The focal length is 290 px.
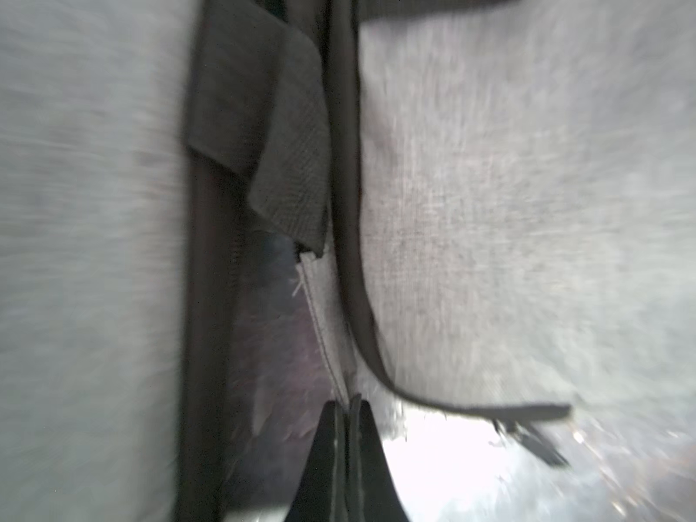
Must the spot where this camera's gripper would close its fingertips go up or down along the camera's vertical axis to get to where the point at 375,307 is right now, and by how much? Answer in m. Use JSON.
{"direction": "up", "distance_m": 0.036}

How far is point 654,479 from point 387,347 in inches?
5.23

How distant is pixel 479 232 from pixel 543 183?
21 millimetres

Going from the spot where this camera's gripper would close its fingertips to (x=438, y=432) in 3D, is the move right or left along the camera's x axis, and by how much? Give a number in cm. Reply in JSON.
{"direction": "right", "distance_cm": 3.6}

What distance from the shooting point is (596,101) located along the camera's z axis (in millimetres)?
79

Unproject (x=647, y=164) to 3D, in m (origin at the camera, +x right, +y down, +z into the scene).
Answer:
(0.081, -0.025, 0.080)

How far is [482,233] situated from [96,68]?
0.344 feet

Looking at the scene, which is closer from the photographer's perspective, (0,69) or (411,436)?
(0,69)

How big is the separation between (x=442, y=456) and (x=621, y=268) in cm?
8.5

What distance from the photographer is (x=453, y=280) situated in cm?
8.3

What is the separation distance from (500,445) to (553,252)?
0.257 ft

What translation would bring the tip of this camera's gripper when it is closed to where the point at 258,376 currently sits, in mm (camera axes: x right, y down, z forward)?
(-31, -9, 12)

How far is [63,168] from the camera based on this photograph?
68 mm

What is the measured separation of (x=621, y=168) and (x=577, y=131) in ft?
0.050

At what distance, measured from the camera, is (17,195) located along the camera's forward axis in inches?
2.66

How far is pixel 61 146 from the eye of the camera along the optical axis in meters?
0.067

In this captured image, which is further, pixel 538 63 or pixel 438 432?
pixel 438 432

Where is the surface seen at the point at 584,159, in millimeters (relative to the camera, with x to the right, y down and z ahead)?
(65, -26, 80)

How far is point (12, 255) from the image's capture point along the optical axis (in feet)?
0.221

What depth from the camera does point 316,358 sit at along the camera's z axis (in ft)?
0.361

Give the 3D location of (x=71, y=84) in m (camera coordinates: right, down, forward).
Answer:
(-0.066, -0.040, 0.068)

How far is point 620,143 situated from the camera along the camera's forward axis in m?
0.080

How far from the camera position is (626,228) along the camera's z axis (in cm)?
8.2

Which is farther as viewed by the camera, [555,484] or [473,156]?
[555,484]

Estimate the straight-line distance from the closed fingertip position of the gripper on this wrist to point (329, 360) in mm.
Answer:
18
